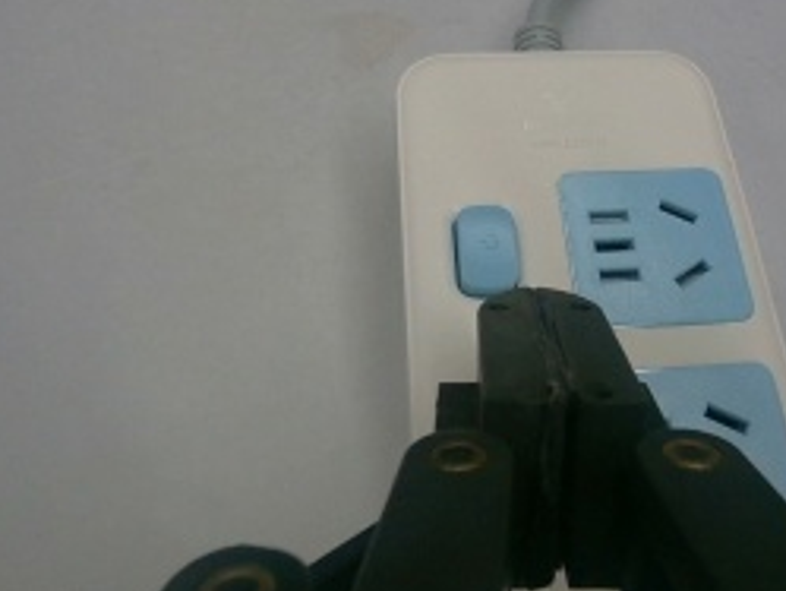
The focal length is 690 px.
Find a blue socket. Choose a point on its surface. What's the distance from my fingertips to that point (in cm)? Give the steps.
Where the fingertips would meet: pixel (526, 345), depth ≈ 11.2 cm
Blue socket: pixel (655, 248), depth ≈ 13.2 cm
Forward = object depth − fingertip depth = 13.2 − 11.2 = 2.0 cm
Right of the fingertips ≈ 2.6 cm
Down from the fingertips ≈ -1.8 cm
Total distance = √(forward² + right² + down²) = √(2.0² + 2.6² + (-1.8)²) = 3.7 cm
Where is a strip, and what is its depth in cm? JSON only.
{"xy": [547, 118], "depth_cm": 14.3}
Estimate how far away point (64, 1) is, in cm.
18.6
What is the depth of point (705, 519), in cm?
6.1
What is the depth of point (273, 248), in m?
0.16
